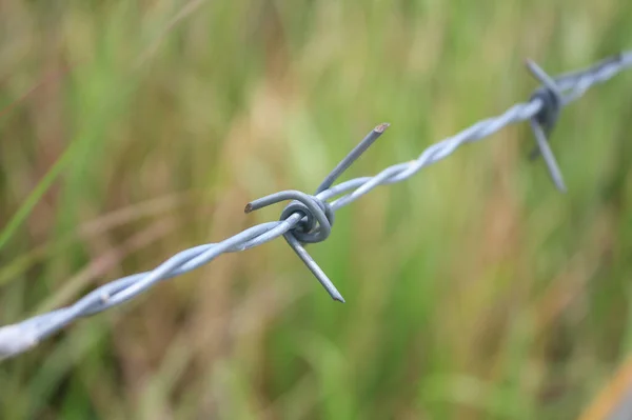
how far away is the wire barb knot near (315, 213) from the camera in this shot
[millimeters]
=> Depth: 142 millimeters.
Compare the depth of the metal barb near (546, 122) and the sharp wire point near (352, 157). Which is farther?
=> the metal barb
Tell me the distance from the camera to the point at (507, 299). [millimeters]
=> The depth is 265 millimeters.
What's the depth to the point at (30, 68), in millimeters?
=> 286 millimeters.
Find out if the point at (477, 90) is farther than 600 millimeters from the camera
(Y/N)
=> N.
What depth would a depth sensor at the camera report for the point at (73, 110), in millimeters?
=> I'd estimate 283 millimeters.
Between the wire barb knot near (315, 213) and the metal barb near (546, 122), how far is it, in millimeters?
=> 89 millimeters
